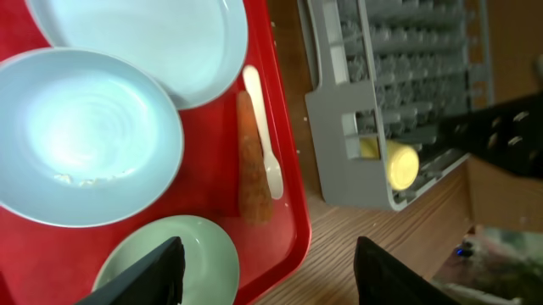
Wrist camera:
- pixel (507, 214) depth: 72 cm
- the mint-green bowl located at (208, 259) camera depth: 27 cm
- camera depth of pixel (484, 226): 78 cm
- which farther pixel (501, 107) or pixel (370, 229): Pixel (370, 229)
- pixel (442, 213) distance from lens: 66 cm
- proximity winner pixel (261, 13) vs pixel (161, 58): Pixel (161, 58)
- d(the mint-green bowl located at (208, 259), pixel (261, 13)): 28 cm
